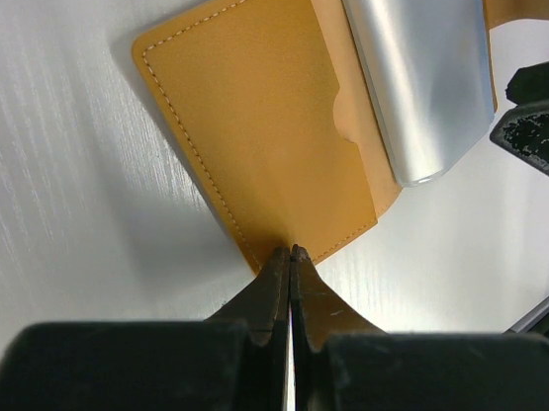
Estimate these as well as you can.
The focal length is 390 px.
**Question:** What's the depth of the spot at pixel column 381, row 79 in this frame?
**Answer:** 14.5 centimeters.

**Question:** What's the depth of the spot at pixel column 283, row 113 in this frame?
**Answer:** 13.3 centimeters.

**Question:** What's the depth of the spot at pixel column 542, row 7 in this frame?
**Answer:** 15.0 centimeters.

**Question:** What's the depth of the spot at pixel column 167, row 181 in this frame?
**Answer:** 12.2 centimeters.

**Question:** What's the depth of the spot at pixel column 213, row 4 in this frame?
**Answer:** 11.3 centimeters.

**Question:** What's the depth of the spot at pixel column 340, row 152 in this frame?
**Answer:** 15.0 centimeters.

